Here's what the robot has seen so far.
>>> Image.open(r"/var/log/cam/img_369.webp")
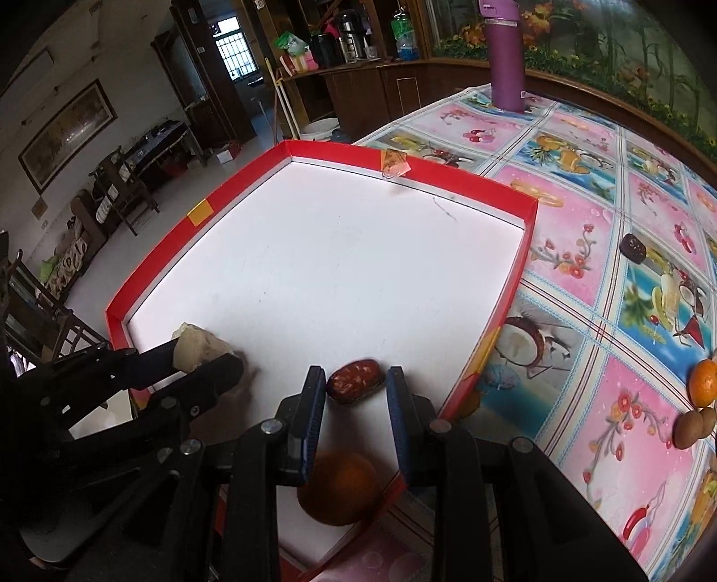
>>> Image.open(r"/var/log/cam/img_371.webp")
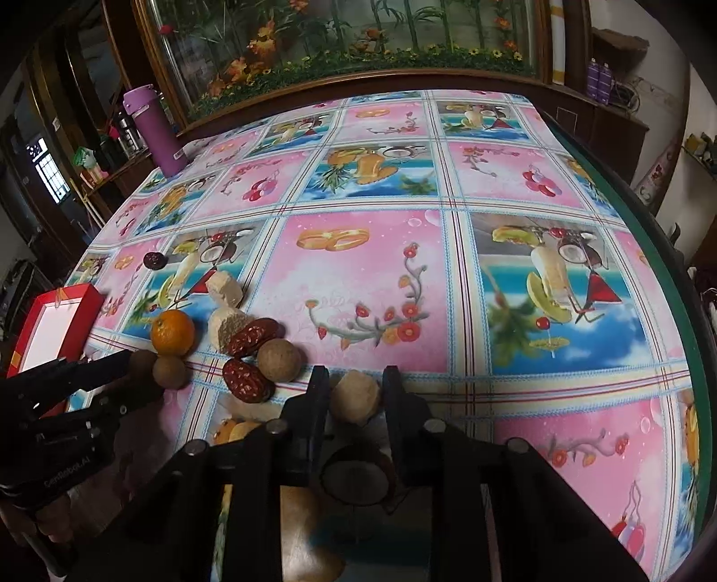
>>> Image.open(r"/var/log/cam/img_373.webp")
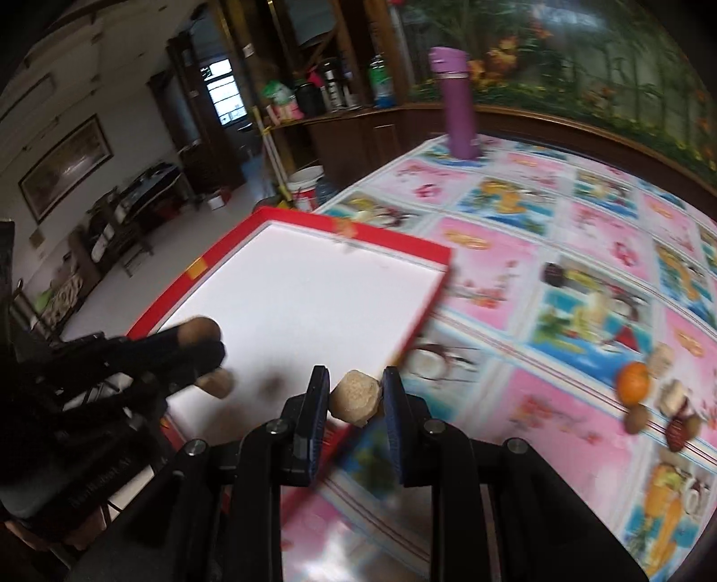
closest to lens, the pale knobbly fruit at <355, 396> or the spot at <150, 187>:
the pale knobbly fruit at <355, 396>
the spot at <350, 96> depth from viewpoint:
52 inches
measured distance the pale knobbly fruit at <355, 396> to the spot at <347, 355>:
4 inches
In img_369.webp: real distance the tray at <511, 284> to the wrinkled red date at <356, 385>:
4 inches
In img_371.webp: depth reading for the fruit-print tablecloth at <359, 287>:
7 inches
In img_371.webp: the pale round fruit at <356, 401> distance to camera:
4 inches
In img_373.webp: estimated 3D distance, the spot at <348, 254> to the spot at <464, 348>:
6 inches
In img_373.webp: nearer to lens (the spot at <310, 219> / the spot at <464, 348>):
the spot at <464, 348>
